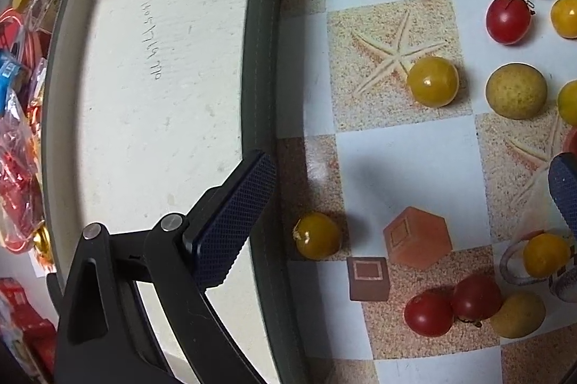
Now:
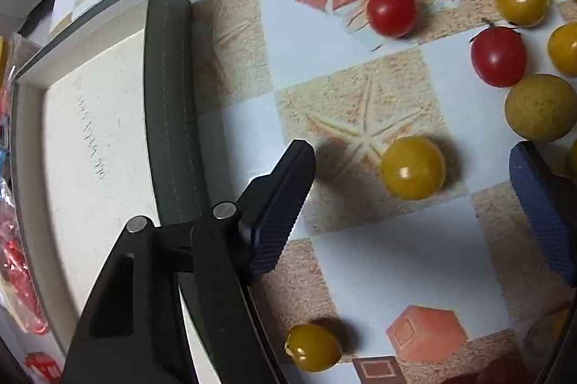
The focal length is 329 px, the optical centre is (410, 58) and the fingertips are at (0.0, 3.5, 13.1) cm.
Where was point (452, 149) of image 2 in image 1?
[465, 75]
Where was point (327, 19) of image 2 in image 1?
out of view
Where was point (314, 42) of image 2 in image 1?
out of view
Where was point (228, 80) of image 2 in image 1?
out of view
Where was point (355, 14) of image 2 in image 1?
out of view
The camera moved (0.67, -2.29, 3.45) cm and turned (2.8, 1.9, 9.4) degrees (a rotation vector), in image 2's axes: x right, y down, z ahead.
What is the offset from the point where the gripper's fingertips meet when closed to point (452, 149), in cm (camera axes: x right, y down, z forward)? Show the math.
Match in image 1: (465, 75)
Lens distortion: small
Without the rotation = (465, 75) rotated by (-2.8, -1.9, -9.4) degrees = (457, 83)
Parallax in y = 83 - 149 = -66 px
Pixels from centre = 83 - 58 = 25 px
Depth = (focal length * move down - pixels from centre * move ahead) / parallax = (329 * (-2.29) - 25 * 3.45) / (-66) = (-753.41 - 86.25) / (-66) = -839.66 / (-66) = 12.7 cm
Right of the camera = (x - centre x) * depth / focal length = (452 - 410) * 12.7 / 329 = 1.6 cm
Down from the camera = (y - centre y) * depth / focal length = (149 - 58) * 12.7 / 329 = 3.5 cm
Offset = (right, down, depth) - fingertips = (1.6, 3.5, 12.7) - (0.0, 3.5, 13.1) = (1.6, 0.0, -0.4) cm
Would closing now pinch that exact spot? yes
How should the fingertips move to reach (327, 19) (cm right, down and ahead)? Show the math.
Match in image 1: out of view, so can't triangulate
Estimated depth: about 14.3 cm
Right of the camera = (x - centre x) * depth / focal length = (327 - 410) * 14.3 / 329 = -3.6 cm
Down from the camera = (y - centre y) * depth / focal length = (19 - 58) * 14.3 / 329 = -1.7 cm
Offset = (right, down, depth) - fingertips = (-3.6, -1.7, 14.3) - (0.0, 3.5, 13.1) = (-3.6, -5.2, 1.2) cm
Would closing now pinch that exact spot? no
